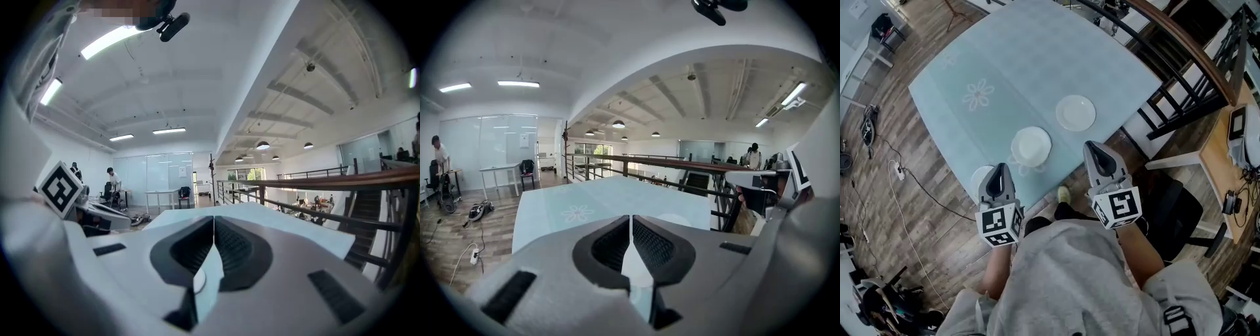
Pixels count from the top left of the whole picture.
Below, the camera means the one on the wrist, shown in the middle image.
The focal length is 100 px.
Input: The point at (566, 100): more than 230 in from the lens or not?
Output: no
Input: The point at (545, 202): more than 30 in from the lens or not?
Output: no
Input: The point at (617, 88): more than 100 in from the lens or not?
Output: no
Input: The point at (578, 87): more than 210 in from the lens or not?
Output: no
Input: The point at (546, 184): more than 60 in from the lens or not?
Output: yes
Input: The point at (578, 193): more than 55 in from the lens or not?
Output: no
